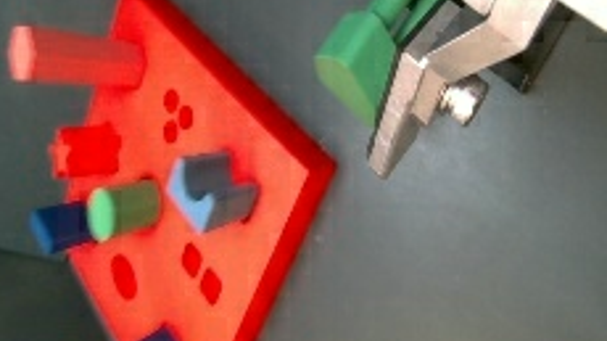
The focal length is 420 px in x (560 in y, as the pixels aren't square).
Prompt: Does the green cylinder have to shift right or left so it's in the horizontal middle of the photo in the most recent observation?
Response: right

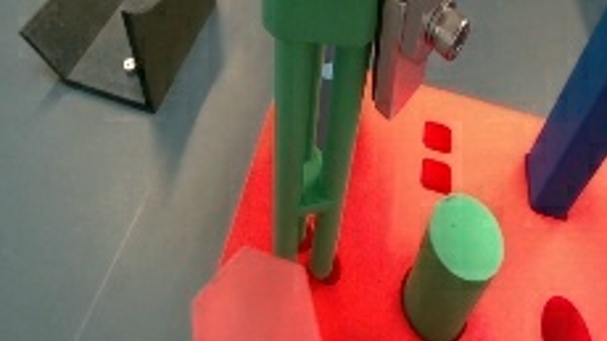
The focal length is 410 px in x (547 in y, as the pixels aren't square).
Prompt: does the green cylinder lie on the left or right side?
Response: right

